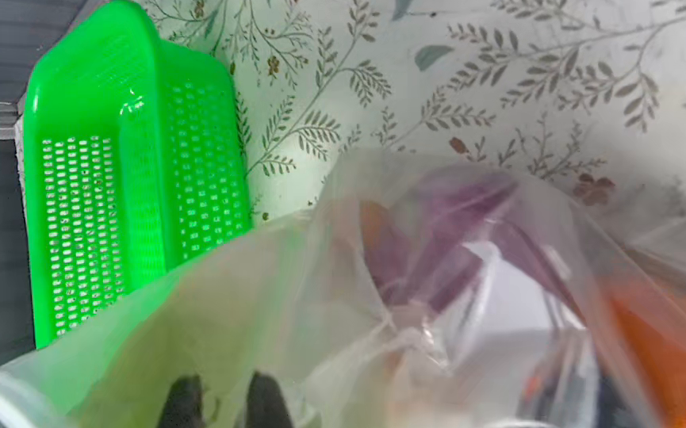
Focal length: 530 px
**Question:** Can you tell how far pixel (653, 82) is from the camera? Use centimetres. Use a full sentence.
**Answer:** From where the picture was taken, pixel (653, 82) is about 24.5 cm away.

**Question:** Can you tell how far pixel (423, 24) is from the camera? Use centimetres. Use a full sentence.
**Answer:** From where the picture was taken, pixel (423, 24) is about 30.2 cm away.

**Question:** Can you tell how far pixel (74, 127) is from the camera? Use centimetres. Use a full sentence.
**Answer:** From where the picture was taken, pixel (74, 127) is about 50.1 cm away.

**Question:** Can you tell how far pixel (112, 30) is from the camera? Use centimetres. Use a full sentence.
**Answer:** From where the picture was taken, pixel (112, 30) is about 35.8 cm away.

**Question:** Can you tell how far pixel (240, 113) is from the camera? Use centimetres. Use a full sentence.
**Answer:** From where the picture was taken, pixel (240, 113) is about 41.1 cm away.

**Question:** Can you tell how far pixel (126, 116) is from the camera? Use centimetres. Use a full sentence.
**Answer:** From where the picture was taken, pixel (126, 116) is about 51.9 cm away.

